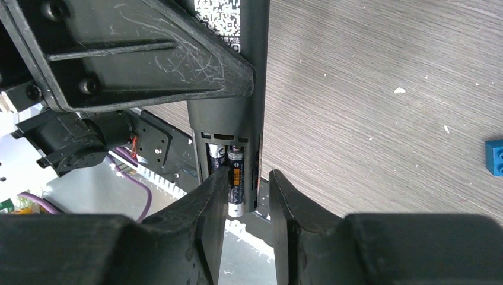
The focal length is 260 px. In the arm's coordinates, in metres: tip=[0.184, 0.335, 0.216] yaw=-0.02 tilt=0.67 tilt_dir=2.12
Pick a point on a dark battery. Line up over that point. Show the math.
Dark battery: at (217, 148)
Spot straight below the gripper: (247, 172)
Gap right in the picture ≈ -0.012 m
Gap up in the picture ≈ 0.017 m
Picture right, in the arm's axes = (cos(yaw), sin(yaw)) = (cos(-0.02), sin(-0.02)) = (1.000, -0.020)
Picture up, in the arm's axes = (-sin(yaw), cos(yaw)) = (0.020, 1.000)
Move = gap right · picture right + gap up · picture up = -0.012 · (1.000, -0.020) + 0.017 · (0.020, 1.000) = (-0.012, 0.017) m
Goal = tip + move = (0.184, 0.335) + (-0.012, 0.017) = (0.172, 0.352) m
Length of the move = √((-0.012)² + 0.017²) = 0.021 m
Lined up to begin with (within 0.02 m)? 0.021 ≥ 0.02, so no
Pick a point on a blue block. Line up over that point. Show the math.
Blue block: at (491, 163)
Spot straight below the gripper: (247, 172)
Gap right in the picture ≈ 0.185 m
Gap up in the picture ≈ -0.039 m (measured in the arm's xy plane; from this camera angle, the point appears above the landing spot)
Picture right, in the arm's axes = (cos(yaw), sin(yaw)) = (cos(-0.02), sin(-0.02)) = (1.000, -0.020)
Picture up, in the arm's axes = (-sin(yaw), cos(yaw)) = (0.020, 1.000)
Move = gap right · picture right + gap up · picture up = 0.185 · (1.000, -0.020) + (-0.039) · (0.020, 1.000) = (0.184, -0.043) m
Goal = tip + move = (0.184, 0.335) + (0.184, -0.043) = (0.368, 0.292) m
Length of the move = √(0.184² + (-0.043)²) = 0.189 m
Lined up to begin with (within 0.02 m)? 0.189 ≥ 0.02, so no
